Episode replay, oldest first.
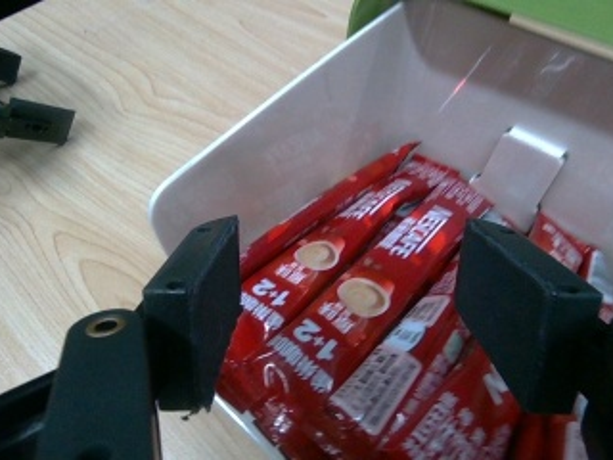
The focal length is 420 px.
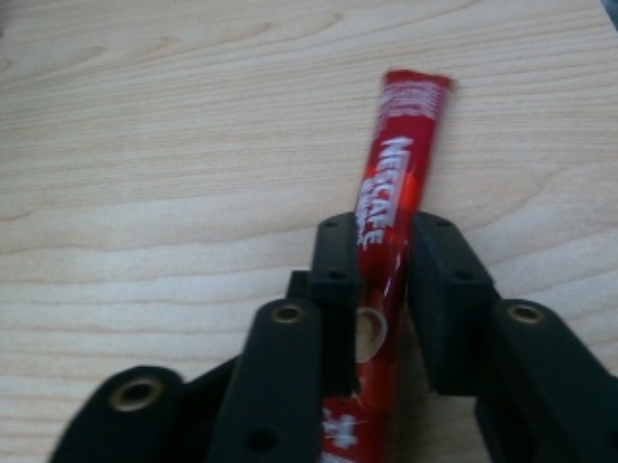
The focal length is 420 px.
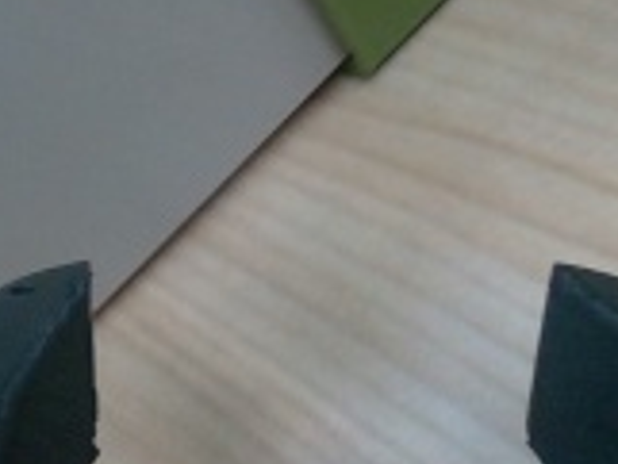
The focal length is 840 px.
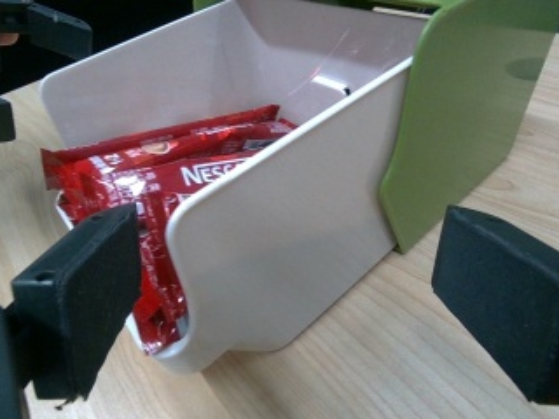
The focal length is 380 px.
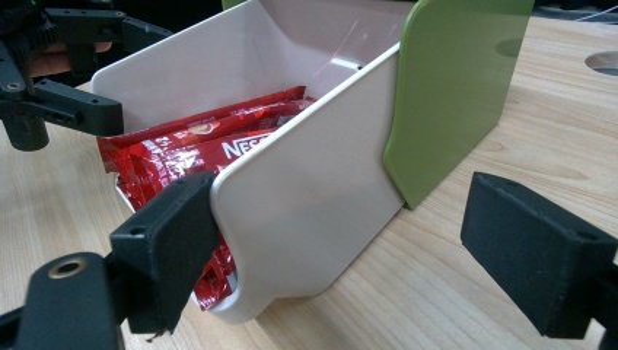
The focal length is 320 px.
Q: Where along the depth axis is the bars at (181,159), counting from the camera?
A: 17.7 centimeters.
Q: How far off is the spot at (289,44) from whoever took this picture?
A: Close to 22.8 centimeters.
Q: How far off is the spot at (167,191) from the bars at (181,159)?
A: I'd say 10.5 centimeters.
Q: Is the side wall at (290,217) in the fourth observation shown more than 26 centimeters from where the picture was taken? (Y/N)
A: N
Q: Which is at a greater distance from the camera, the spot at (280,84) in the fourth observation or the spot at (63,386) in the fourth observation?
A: It would be the spot at (280,84) in the fourth observation.
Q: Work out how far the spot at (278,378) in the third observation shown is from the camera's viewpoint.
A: Its depth is about 14.4 centimeters.
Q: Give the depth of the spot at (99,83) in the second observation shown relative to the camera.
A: The camera is 19.8 centimeters from the spot at (99,83) in the second observation shown.
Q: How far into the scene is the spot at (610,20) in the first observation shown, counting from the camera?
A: It's 12.4 centimeters away.
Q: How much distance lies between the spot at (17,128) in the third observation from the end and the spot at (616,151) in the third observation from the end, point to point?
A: Best guess: 11.3 centimeters.
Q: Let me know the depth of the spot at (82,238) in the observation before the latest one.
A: Estimated at 7.2 centimeters.
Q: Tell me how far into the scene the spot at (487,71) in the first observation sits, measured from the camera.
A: 15.9 centimeters.
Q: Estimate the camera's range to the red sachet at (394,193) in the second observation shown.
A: Roughly 11.3 centimeters from the viewpoint.
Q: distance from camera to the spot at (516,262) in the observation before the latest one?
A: It's 7.5 centimeters away.
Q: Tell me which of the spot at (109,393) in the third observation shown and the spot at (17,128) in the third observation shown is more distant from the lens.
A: The spot at (109,393) in the third observation shown is more distant.
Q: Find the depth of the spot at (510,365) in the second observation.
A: It's 6.0 centimeters away.
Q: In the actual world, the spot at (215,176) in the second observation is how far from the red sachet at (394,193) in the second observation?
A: Approximately 7.3 centimeters.
